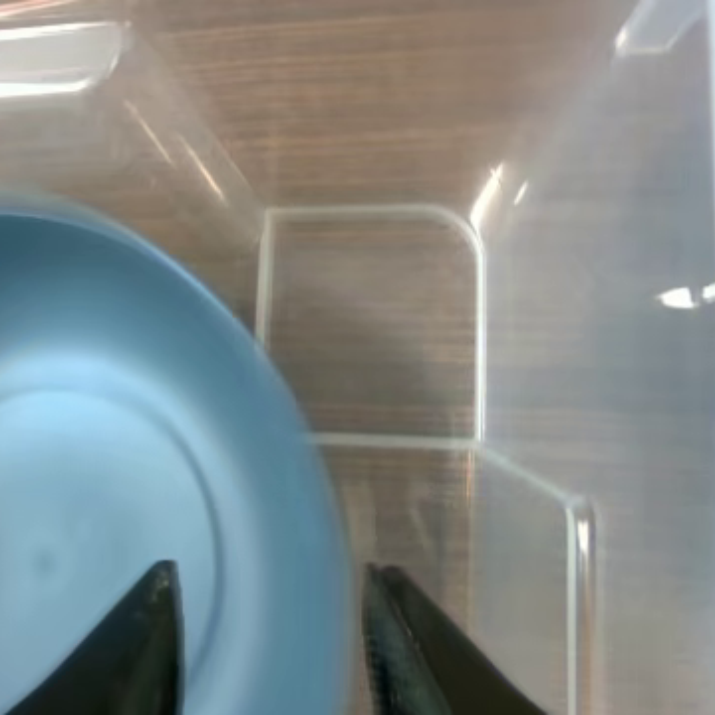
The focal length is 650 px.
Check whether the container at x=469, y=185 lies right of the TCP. Yes.
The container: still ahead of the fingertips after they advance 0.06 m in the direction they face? Yes.
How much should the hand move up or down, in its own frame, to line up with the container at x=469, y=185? 0.035 m up.
